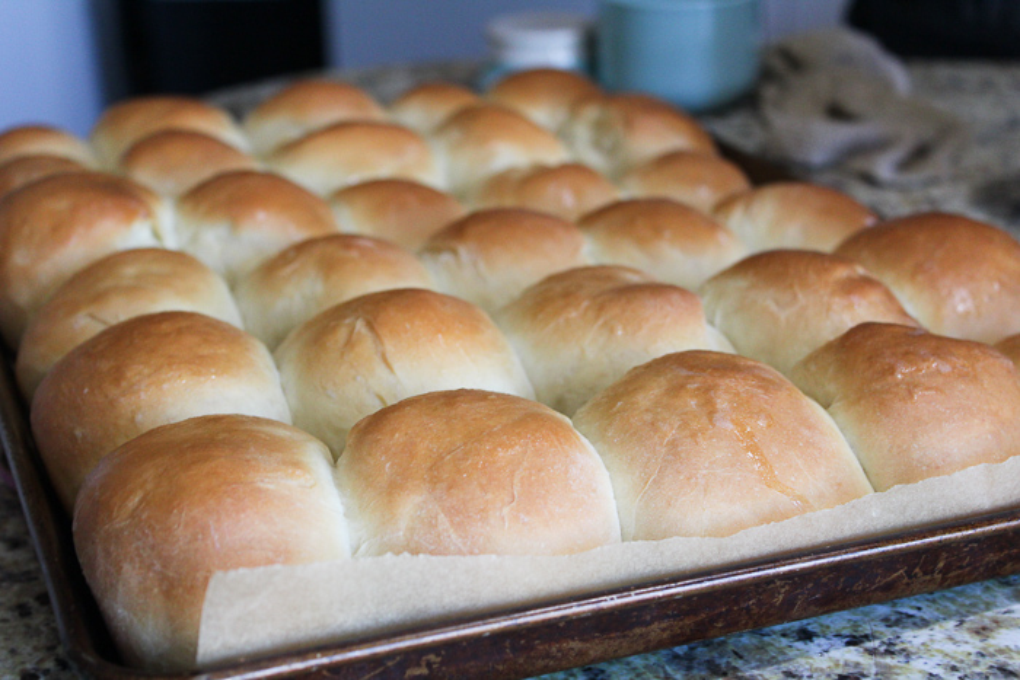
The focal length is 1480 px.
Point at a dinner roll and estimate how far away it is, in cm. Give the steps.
Position in the image: (714, 447)
Edges: (577, 427), (860, 468)
Size in pixels = sqrt((860 - 577)^2 + (468 - 427)^2) = 286 px
True size: about 7.0 cm
Depth = focal length * true size / size in pixels = 1480 * 7.0 / 286 = 36.2 cm
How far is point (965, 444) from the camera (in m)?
0.368
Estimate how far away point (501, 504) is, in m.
0.346
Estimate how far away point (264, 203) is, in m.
0.483
